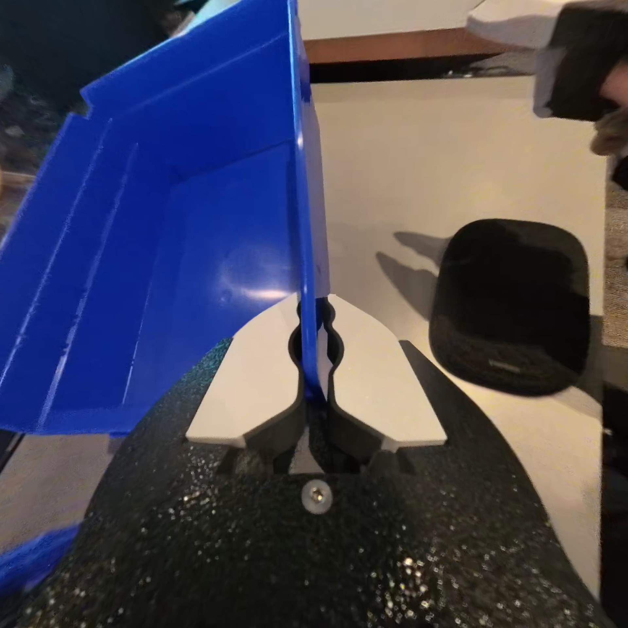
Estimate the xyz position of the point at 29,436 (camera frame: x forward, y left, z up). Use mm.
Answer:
(334, 361, -155)

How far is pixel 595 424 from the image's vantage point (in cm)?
22.1

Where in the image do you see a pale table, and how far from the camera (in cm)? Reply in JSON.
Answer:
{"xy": [425, 177], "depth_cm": 35.7}

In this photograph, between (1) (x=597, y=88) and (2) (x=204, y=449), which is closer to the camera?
(2) (x=204, y=449)

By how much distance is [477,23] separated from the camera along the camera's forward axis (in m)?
0.148

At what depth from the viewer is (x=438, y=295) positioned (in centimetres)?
27.6

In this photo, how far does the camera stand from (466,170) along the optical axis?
347 millimetres

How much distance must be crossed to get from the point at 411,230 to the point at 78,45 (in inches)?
44.05

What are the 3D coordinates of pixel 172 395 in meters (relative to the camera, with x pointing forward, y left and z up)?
(0.073, 0.039, -0.023)

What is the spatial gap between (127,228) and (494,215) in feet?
1.307

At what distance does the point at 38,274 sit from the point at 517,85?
0.611 m

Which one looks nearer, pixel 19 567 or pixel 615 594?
pixel 615 594

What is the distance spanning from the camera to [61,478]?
11.93 inches

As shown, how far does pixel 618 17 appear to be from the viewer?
107mm

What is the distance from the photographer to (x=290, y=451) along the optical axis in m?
0.261

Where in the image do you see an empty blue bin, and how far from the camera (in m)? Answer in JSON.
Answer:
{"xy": [170, 238], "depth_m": 0.282}

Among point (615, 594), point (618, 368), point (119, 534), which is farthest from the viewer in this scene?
point (618, 368)

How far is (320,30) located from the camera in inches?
17.49

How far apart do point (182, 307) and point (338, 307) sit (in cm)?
18.6
